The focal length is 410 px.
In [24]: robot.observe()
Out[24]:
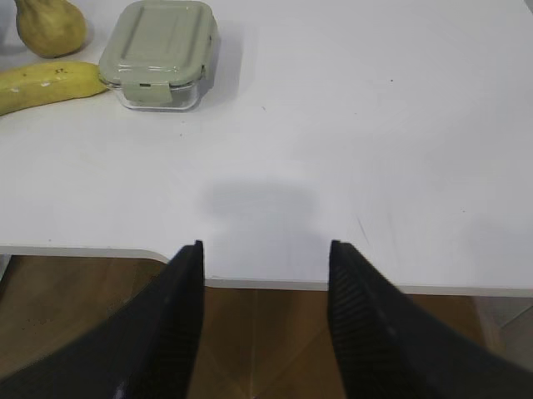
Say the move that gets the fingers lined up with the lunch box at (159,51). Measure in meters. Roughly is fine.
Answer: 0.09 metres to the left, 0.03 metres up
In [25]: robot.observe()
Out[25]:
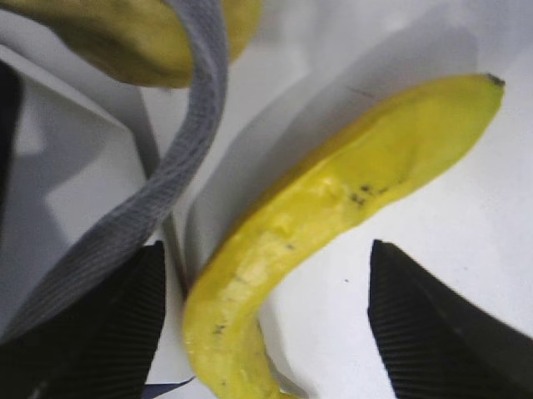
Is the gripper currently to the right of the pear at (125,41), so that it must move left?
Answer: yes
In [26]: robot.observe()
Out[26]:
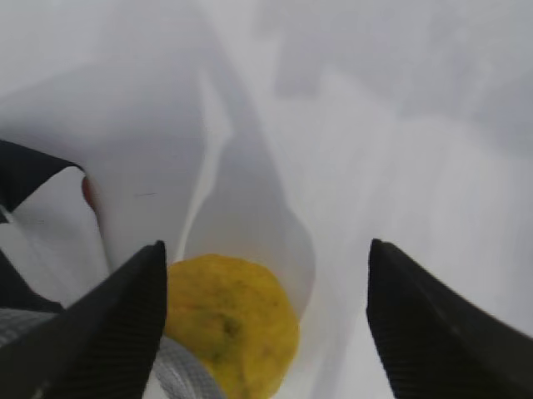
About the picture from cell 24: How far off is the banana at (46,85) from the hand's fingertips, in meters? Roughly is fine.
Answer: approx. 0.40 metres
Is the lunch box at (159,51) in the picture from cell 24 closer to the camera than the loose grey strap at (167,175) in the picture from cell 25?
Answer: no
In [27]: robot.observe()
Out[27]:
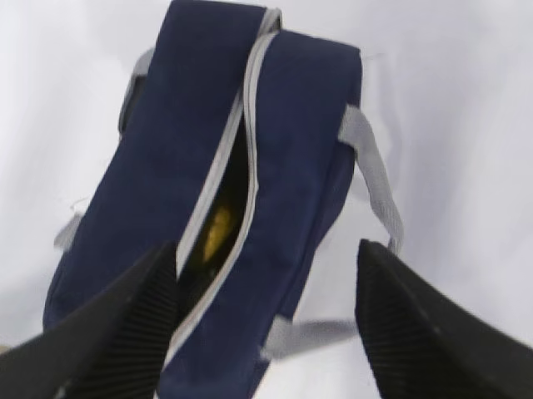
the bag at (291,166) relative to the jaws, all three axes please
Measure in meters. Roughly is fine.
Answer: 0.01 metres to the right, 0.00 metres up, 0.08 metres forward
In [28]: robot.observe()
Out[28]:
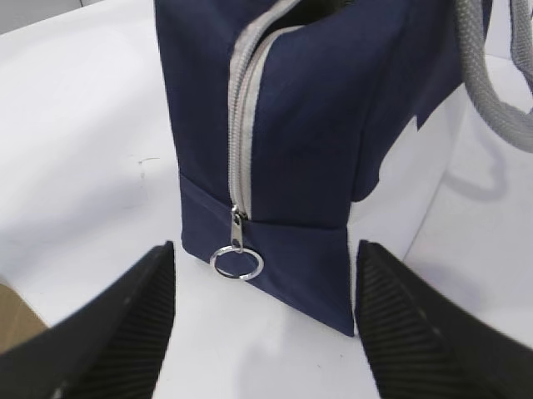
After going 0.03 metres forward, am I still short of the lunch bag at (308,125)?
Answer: yes
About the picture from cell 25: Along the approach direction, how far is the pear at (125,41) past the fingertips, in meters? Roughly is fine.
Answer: approx. 0.03 metres
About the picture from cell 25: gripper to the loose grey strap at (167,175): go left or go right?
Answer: left
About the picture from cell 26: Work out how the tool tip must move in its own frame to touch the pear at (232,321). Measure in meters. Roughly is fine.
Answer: 0.01 metres to the left, 0.05 metres down, 0.04 metres forward
